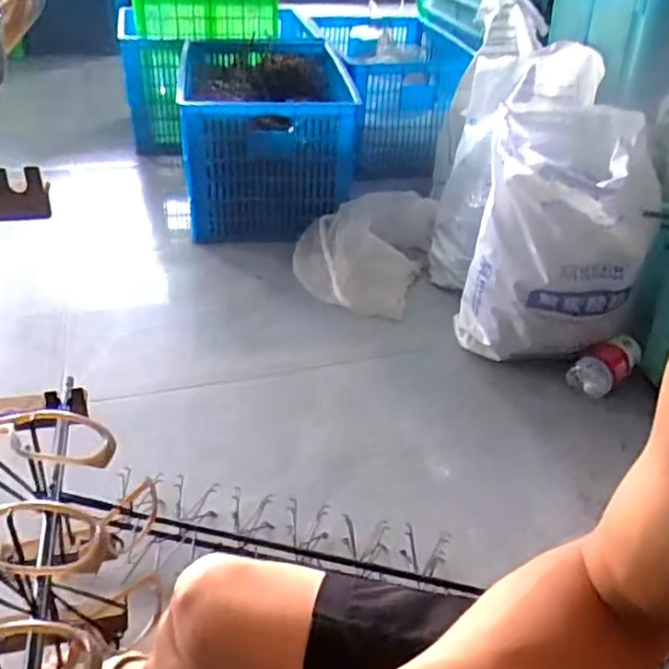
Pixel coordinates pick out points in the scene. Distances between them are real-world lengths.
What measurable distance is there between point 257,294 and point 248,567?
1.247 m

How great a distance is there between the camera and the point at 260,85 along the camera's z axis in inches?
89.09

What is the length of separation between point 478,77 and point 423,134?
0.525m

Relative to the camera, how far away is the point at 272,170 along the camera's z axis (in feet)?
5.680

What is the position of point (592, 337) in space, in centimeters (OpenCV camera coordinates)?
(52.5, 0.7, 138.2)

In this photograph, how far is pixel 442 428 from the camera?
1357 mm

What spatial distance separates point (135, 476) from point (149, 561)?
0.518 ft

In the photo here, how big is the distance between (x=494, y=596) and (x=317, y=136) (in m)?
1.498

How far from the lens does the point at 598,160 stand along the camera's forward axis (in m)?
1.307

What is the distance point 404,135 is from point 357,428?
121.2 centimetres

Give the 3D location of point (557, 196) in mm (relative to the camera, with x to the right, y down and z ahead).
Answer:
(368, -228, 1122)

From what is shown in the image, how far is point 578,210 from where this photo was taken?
115.2 centimetres

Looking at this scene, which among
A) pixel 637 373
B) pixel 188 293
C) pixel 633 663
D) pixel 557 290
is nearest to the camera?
pixel 633 663

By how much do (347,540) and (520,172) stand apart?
690 millimetres

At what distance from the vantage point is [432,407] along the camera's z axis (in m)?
1.366

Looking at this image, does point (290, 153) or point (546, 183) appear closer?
point (546, 183)

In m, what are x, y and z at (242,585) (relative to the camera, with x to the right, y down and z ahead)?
(-0.066, 0.181, 0.488)

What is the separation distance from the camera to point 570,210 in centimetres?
114.3

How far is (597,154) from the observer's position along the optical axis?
1313mm

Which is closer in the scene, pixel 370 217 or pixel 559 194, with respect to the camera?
pixel 559 194

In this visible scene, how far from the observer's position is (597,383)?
1.356 m

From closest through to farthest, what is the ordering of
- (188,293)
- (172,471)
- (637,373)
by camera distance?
(172,471) → (637,373) → (188,293)

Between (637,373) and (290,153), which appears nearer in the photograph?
(637,373)
